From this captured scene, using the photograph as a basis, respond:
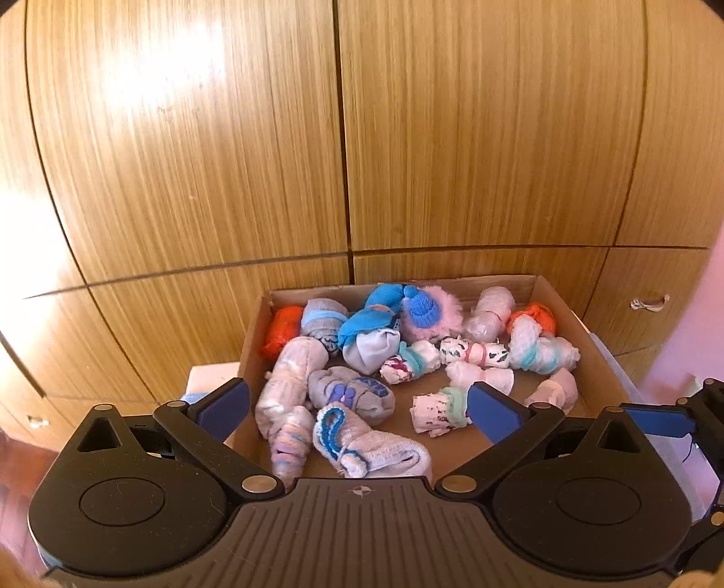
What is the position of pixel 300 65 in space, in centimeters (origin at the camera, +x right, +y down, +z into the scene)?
(-4.7, -19.5, 21.8)

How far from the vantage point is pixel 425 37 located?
8.08 inches

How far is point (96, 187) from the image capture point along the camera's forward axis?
25.7 cm

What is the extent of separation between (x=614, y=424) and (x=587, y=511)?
42mm

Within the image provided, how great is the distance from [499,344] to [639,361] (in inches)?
20.45

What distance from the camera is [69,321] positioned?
0.362 m

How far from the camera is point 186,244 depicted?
0.315m

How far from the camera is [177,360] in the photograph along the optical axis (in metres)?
0.422

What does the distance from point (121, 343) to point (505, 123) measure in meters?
0.540

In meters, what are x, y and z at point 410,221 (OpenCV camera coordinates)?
(0.050, -0.084, 0.319)

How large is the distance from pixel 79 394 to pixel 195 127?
0.564m

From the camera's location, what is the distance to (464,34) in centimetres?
20.1

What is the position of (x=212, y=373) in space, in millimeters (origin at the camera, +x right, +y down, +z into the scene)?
(-156, 70, 330)

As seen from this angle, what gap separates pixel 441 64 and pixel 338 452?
1.012 ft

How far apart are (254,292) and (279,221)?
3.60 inches

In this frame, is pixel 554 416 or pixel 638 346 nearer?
pixel 554 416

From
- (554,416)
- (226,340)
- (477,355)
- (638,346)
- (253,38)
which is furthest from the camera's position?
(638,346)

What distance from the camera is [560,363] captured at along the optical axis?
0.878 ft

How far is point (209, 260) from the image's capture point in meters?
0.330

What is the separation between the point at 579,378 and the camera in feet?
0.909

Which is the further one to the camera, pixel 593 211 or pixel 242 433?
pixel 593 211

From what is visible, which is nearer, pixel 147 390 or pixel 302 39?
pixel 302 39

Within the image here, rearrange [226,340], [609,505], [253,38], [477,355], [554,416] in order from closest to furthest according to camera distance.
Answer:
[609,505]
[554,416]
[253,38]
[477,355]
[226,340]
